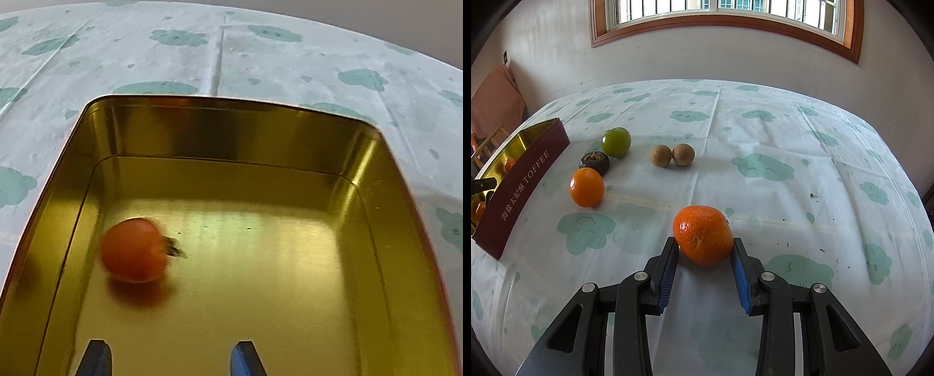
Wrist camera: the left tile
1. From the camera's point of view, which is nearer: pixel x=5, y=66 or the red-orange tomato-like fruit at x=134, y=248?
red-orange tomato-like fruit at x=134, y=248
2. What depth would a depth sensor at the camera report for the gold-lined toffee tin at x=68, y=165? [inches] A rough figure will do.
6
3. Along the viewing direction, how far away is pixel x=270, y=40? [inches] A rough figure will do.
16
